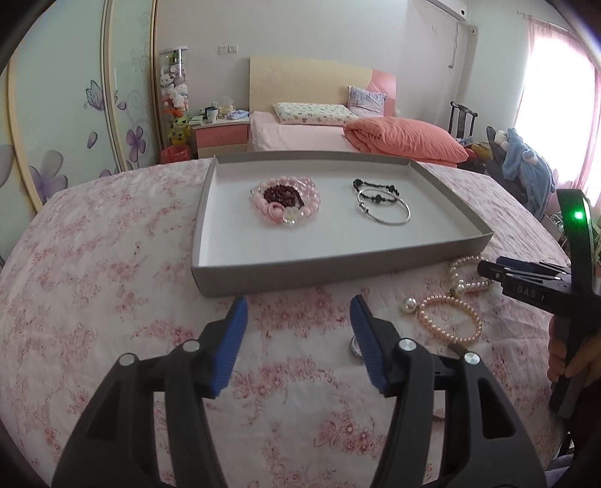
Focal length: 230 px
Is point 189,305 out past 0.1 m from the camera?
yes
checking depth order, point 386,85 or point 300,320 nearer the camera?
point 300,320
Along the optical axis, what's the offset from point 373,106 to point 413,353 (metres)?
-1.790
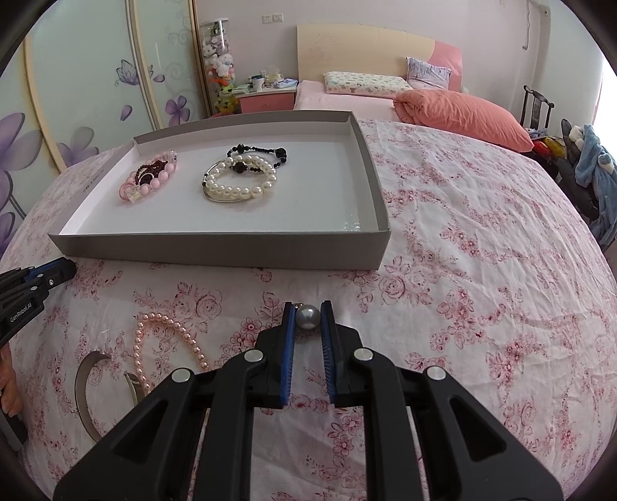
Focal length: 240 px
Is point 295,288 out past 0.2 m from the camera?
no
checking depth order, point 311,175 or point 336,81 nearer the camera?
point 311,175
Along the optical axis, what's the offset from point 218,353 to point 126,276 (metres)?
0.031
